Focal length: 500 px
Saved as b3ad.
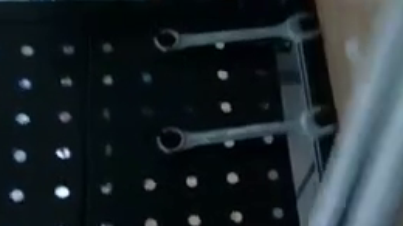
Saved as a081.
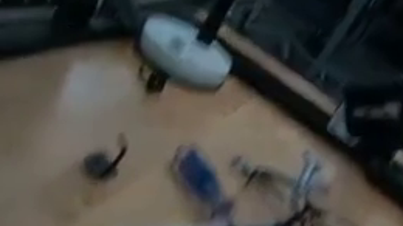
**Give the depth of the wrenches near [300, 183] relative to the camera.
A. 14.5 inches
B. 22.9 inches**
B.

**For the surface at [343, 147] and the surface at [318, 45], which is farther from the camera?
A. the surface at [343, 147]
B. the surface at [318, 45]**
B.

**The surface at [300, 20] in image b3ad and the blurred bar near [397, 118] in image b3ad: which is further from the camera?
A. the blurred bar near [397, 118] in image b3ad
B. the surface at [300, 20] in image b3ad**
B.

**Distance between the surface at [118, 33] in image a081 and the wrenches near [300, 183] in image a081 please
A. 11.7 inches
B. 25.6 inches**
A.

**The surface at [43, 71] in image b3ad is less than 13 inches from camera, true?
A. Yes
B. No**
B.

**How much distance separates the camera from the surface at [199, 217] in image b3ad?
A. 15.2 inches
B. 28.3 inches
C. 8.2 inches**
A.

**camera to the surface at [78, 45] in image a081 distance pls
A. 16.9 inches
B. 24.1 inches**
B.

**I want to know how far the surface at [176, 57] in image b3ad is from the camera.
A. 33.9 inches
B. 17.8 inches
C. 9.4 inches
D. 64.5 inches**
B.

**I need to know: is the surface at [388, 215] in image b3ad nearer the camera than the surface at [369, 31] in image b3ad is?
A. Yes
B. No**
A.

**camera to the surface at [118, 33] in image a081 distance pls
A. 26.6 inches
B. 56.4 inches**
A.

